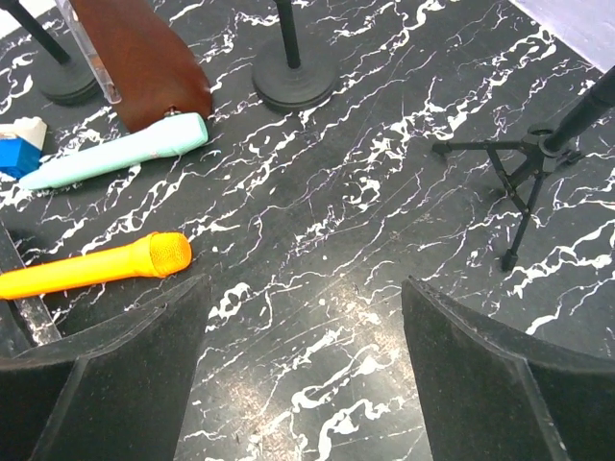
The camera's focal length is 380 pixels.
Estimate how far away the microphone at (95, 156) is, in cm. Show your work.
True span ≈ 23.1 cm
Edges: (26, 175), (206, 127)
Apparent span = sqrt((206 - 26)^2 + (175 - 127)^2) = 186 px
Distance from the camera = focal length * true span / apparent span = 380 * 23.1 / 186 = 47.2 cm
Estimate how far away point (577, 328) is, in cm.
37.9
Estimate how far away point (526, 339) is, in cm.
8.5
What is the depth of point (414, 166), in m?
0.444
